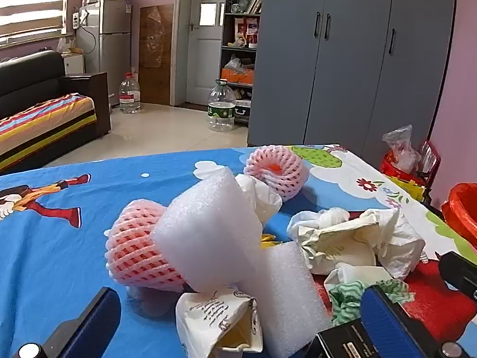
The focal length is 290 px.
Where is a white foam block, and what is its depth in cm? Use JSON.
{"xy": [207, 233], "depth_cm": 17.5}
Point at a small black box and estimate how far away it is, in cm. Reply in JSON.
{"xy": [340, 354], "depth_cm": 17.1}
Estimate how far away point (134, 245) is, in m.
0.218
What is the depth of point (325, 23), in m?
1.431
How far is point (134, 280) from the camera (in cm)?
22.0
